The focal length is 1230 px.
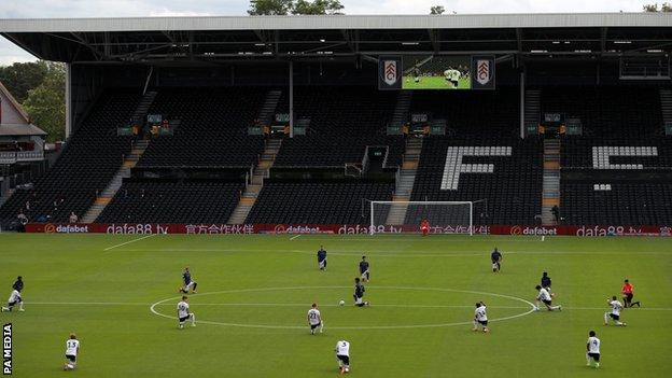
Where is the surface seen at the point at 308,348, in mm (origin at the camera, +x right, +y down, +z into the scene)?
(-941, 5460, 42000)

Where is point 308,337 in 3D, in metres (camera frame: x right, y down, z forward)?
(-0.99, 5.35, 44.12)

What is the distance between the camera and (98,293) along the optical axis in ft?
188

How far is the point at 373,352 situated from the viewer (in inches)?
1613

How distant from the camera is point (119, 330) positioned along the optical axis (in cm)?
4631

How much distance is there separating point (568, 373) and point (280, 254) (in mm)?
38402

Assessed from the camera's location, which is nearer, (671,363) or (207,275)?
(671,363)

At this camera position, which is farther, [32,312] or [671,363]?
[32,312]

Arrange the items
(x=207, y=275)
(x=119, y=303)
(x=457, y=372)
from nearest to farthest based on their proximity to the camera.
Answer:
(x=457, y=372)
(x=119, y=303)
(x=207, y=275)

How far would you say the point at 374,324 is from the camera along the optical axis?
46.9 m

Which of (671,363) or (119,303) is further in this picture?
(119,303)

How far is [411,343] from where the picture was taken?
42.8 meters

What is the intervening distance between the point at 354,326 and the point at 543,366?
10.1 meters

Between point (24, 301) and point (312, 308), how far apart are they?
16.3 metres

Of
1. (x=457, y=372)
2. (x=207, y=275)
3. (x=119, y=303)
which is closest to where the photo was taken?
(x=457, y=372)

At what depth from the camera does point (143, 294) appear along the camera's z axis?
5653 centimetres

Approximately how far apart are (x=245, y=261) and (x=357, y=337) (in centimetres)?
2744

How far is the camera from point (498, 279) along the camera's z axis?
60.7 m

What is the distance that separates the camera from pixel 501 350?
135 ft

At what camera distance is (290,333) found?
4503cm

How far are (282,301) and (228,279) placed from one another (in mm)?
8876

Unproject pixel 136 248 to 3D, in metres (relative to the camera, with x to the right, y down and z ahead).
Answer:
(-12.94, 3.84, 79.44)

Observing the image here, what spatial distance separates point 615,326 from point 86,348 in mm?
19393
